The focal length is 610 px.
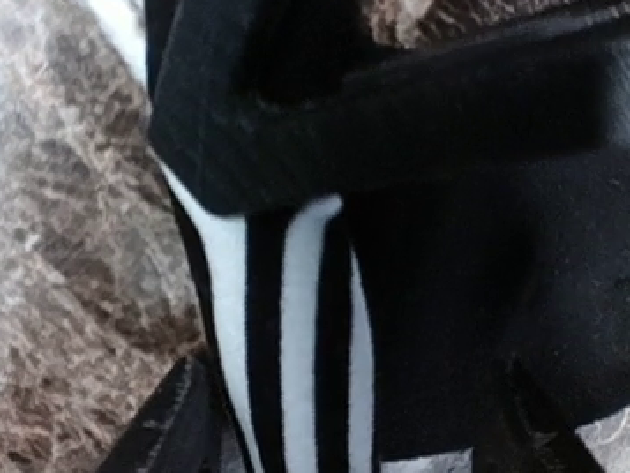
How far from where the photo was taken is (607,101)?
4.5cm

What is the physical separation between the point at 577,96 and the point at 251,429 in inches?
2.46

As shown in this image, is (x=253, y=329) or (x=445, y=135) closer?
(x=445, y=135)

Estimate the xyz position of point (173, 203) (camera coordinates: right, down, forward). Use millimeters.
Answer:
(-20, -4, 84)

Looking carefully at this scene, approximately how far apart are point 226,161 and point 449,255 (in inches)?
2.03

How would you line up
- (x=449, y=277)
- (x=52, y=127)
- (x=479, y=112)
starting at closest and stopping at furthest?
1. (x=479, y=112)
2. (x=52, y=127)
3. (x=449, y=277)

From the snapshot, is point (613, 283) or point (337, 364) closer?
point (337, 364)

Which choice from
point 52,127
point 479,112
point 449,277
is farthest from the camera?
point 449,277

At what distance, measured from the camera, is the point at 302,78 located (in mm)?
65

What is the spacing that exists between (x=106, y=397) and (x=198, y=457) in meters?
0.03

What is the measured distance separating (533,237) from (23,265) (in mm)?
90

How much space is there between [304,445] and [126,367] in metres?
0.03

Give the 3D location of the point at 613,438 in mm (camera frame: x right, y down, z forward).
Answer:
(78, 55, 141)

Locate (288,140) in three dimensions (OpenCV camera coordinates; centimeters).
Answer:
(-0.3, -1.0, 6.3)

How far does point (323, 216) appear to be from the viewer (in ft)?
0.25

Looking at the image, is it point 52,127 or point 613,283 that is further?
point 613,283

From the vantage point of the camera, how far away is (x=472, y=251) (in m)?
0.11

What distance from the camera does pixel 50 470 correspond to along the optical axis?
0.298ft

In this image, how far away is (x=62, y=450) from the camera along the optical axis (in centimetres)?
9.1

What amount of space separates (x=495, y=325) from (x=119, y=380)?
6.9 cm

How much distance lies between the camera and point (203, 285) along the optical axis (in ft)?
0.27

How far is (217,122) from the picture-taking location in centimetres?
6.6

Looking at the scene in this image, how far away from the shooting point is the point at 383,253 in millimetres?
101
